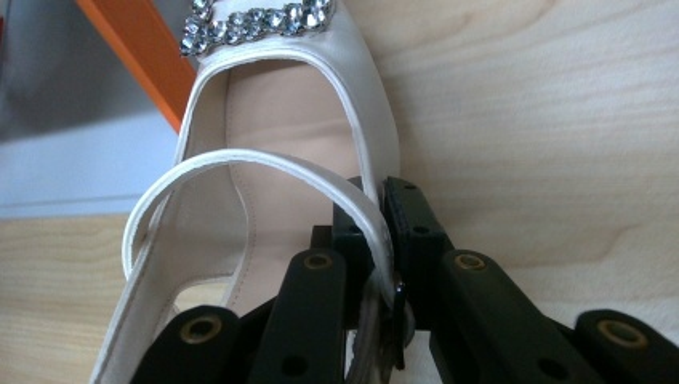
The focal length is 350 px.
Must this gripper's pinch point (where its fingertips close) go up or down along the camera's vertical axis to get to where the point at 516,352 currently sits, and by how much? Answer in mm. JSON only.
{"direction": "down", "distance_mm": 17}

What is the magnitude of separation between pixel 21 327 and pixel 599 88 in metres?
0.385

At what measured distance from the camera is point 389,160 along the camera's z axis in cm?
12.6

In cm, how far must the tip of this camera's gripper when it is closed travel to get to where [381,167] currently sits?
1.7

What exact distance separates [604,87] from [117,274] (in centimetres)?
28.0

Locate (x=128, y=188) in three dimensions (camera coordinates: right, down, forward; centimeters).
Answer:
(-13.1, -0.2, 21.6)

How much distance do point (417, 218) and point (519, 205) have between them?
3.15 inches

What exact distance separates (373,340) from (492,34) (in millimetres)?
141

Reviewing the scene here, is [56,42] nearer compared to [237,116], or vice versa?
[237,116]

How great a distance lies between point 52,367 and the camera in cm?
23.9

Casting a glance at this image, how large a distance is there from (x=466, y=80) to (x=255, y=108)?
0.095m

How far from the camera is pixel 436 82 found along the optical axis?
16.0cm

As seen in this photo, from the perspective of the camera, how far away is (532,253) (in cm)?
13.7

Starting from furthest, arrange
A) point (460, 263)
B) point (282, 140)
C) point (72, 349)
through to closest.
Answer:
point (72, 349)
point (282, 140)
point (460, 263)

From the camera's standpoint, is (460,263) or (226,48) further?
(226,48)

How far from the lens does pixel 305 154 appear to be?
0.488 ft

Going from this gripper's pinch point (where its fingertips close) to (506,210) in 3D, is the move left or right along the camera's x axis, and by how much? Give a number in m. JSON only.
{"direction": "right", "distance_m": 0.060}

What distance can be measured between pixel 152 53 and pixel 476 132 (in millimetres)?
152

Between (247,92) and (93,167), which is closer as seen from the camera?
(247,92)

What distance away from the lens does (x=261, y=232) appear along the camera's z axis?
0.516 feet

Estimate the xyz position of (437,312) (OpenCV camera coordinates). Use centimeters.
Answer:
(2.1, 2.6, 7.5)

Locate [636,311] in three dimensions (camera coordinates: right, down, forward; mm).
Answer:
(105, 42, 123)

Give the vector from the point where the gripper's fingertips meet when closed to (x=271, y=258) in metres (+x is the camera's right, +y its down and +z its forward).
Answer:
(-0.039, 0.023, 0.041)

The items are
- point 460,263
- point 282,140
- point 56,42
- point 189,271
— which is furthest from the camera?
point 56,42

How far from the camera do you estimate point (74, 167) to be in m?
0.245

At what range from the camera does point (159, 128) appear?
8.41 inches

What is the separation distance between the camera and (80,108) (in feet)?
0.827
